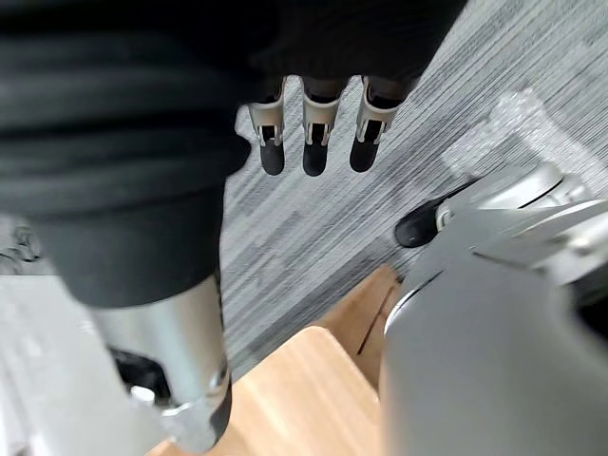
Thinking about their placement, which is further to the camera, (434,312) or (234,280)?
(234,280)

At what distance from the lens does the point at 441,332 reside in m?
0.11

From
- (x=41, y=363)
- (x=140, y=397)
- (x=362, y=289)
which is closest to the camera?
(x=140, y=397)

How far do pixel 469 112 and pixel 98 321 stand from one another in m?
0.68

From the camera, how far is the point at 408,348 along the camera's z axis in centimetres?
11.8

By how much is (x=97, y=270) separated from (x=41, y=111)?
0.03 m

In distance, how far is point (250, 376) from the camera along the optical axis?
0.721 ft

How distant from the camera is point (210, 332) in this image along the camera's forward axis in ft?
0.23

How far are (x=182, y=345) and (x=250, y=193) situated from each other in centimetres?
70.1

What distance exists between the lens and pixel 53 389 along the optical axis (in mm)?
595

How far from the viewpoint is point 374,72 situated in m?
0.07

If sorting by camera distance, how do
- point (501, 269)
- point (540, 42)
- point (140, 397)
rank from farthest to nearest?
point (540, 42), point (501, 269), point (140, 397)

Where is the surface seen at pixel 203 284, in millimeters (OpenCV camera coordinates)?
(-21, 10, 64)

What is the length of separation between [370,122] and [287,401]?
0.19 metres

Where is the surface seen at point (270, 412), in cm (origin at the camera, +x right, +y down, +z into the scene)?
(-2.0, 13.0, 21.5)

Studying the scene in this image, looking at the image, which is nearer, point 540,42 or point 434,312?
point 434,312

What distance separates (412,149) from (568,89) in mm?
274

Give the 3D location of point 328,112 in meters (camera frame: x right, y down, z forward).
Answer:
(0.017, -0.066, 0.149)

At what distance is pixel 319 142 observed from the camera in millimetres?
172

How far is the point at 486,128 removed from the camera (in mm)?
548

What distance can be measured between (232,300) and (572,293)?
2.559ft

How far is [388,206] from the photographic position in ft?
2.04

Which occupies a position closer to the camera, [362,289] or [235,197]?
[362,289]
